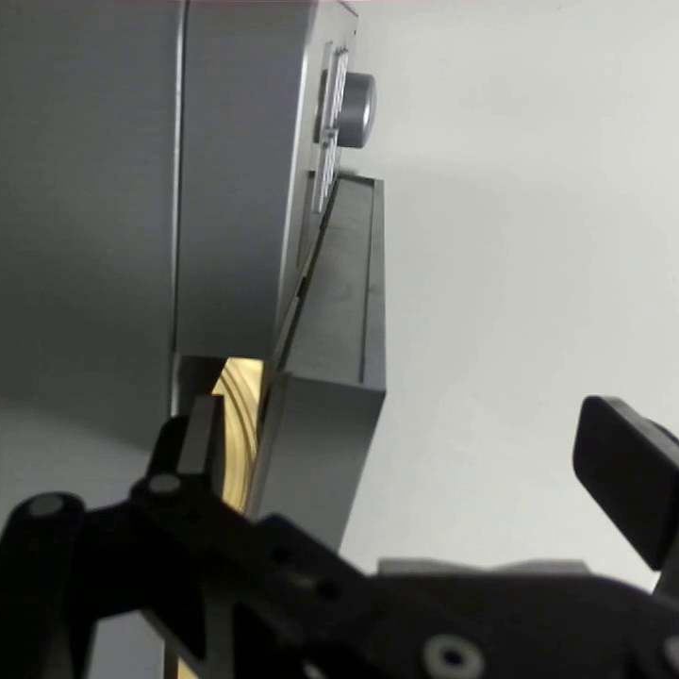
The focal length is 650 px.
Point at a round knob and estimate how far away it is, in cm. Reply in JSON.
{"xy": [357, 114], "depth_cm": 26.5}
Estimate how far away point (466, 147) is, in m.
0.36
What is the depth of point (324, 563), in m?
0.09
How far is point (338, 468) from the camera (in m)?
0.16
